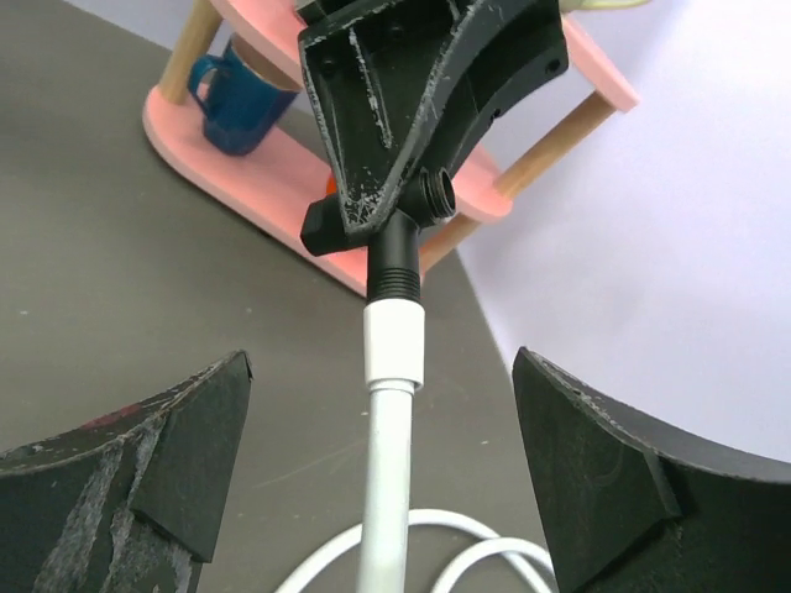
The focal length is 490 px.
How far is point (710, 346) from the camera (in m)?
0.576
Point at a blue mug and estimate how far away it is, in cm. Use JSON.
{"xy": [249, 95], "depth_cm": 49.1}
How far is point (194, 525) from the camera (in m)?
0.108
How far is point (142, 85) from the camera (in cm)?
57.2
